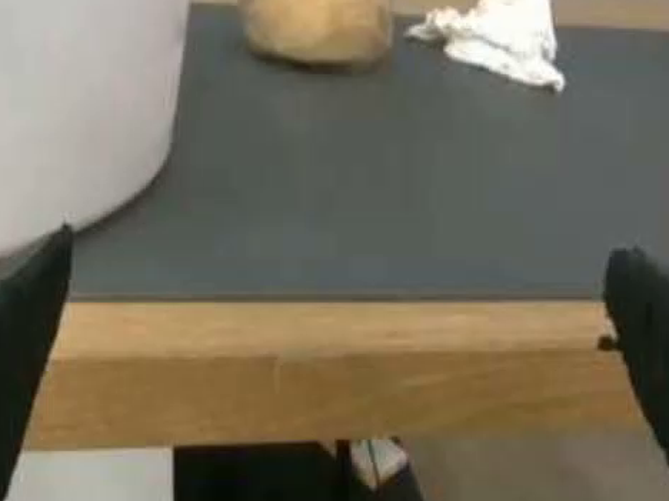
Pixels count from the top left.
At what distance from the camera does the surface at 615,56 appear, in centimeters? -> Approx. 52.5 centimeters.
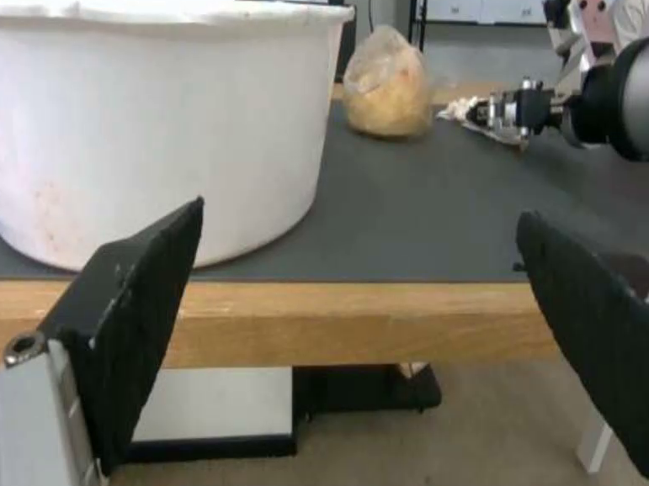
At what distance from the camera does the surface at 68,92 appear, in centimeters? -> Approx. 14.9 centimeters.
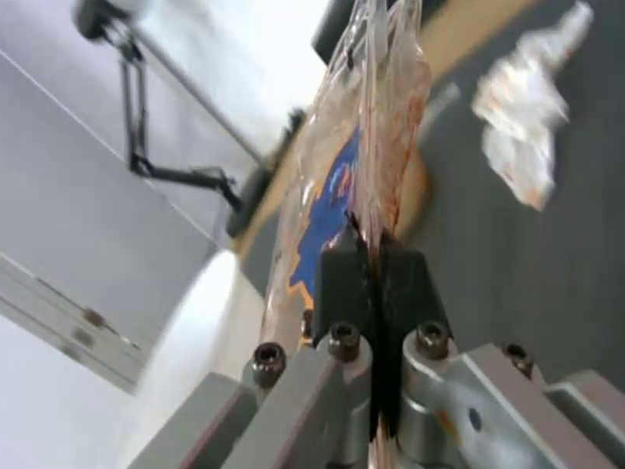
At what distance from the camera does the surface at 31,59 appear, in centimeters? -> Approx. 105.5 centimeters.
